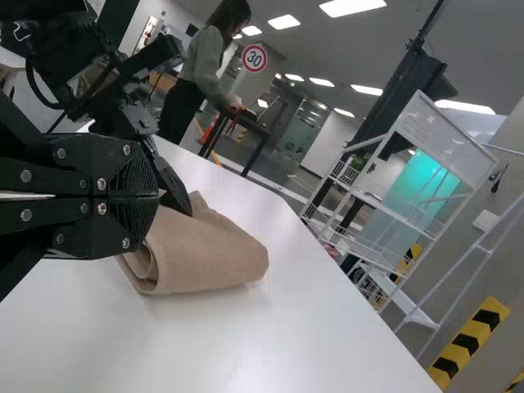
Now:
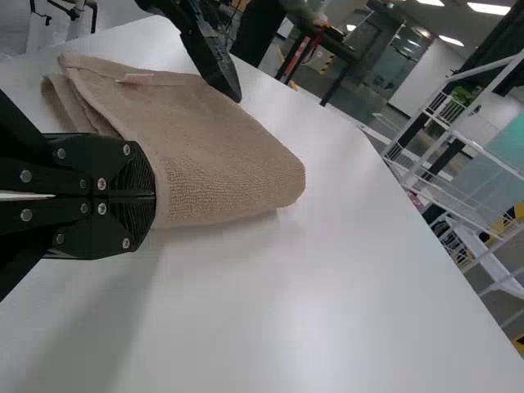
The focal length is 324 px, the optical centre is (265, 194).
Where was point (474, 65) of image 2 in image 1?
[361, 137]
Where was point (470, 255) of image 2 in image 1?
[384, 294]
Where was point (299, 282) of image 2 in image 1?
[257, 316]
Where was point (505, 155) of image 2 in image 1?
[397, 206]
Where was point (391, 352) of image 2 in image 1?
[322, 354]
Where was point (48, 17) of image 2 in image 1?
out of view
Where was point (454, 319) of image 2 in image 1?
[362, 332]
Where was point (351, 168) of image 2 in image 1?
[279, 231]
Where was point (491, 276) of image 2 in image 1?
[403, 310]
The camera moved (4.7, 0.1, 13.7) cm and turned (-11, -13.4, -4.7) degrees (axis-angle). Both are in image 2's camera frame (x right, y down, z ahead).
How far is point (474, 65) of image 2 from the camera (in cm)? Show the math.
In image 1: (361, 137)
Lens distortion: small
Without the rotation = (361, 137) rotated by (11, 13.4, 4.7) degrees = (468, 72)
Disparity in y = 72 - 65 = 7 px, too small to triangulate
Estimated depth ≈ 167.5 cm
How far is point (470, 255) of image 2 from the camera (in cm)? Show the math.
In image 1: (384, 294)
Lens distortion: small
Without the rotation = (384, 294) rotated by (11, 13.4, 4.7) degrees = (465, 250)
Disparity in x = 465 - 470 = -5 px, too small to triangulate
Estimated depth ≈ 176.1 cm
